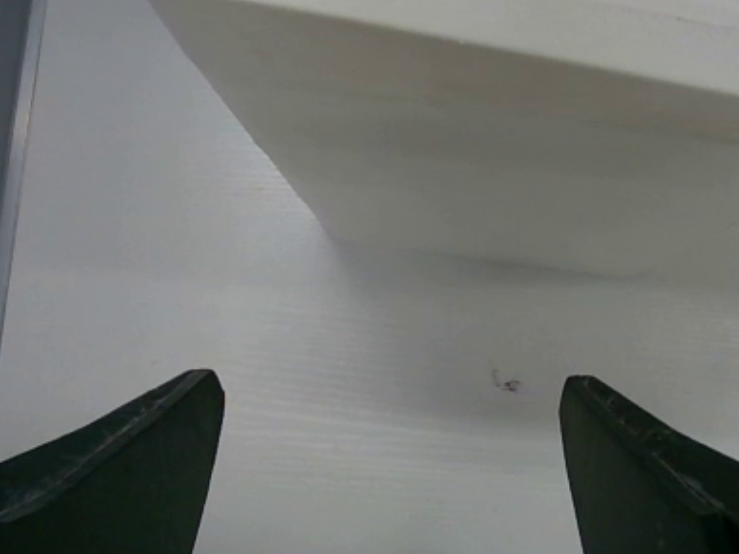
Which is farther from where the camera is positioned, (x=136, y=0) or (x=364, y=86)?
(x=136, y=0)

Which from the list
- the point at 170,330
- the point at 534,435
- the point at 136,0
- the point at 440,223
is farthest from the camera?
the point at 136,0

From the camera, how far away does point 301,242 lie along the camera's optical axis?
0.412 m

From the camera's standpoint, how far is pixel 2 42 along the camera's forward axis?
1.467 feet

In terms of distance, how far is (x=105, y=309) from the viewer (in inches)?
16.42

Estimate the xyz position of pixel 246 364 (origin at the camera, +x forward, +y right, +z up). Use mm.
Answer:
(405, -66, -48)

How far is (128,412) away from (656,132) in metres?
0.135

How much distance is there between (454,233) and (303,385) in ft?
0.409

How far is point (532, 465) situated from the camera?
15.13 inches

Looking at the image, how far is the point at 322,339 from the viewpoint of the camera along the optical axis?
404mm

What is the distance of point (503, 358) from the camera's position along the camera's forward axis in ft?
1.290

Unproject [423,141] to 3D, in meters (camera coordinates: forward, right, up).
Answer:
(0.214, 0.016, 0.039)

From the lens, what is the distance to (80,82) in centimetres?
43.7

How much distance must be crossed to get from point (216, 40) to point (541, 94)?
0.073 metres

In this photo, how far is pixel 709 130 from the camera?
17.1cm

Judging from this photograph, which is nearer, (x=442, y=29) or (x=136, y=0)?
(x=442, y=29)

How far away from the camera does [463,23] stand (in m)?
0.149

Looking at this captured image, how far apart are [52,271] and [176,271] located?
70 mm

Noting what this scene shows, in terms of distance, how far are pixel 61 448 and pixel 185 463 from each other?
0.030 metres

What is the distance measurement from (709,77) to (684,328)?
266 mm

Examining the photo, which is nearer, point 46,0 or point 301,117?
point 301,117

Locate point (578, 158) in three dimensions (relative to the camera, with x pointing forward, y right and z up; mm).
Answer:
(207, 59, 33)

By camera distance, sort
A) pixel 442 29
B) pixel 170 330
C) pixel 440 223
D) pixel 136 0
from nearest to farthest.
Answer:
1. pixel 442 29
2. pixel 440 223
3. pixel 170 330
4. pixel 136 0
